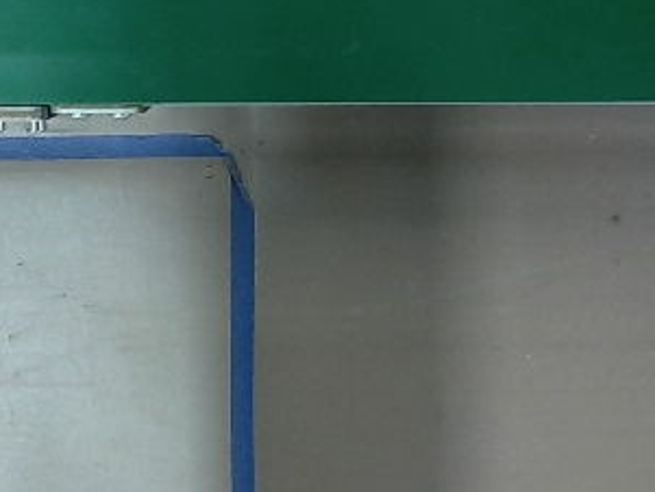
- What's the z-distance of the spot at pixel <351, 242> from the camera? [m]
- 0.441 m.
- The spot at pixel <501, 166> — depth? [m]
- 0.442 m.
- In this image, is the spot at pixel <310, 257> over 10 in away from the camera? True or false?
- True.
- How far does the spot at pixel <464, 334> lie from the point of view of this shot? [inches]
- 17.9 in.
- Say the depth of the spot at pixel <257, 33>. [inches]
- 13.8 in.
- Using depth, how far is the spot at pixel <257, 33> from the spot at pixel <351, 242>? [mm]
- 121 mm.
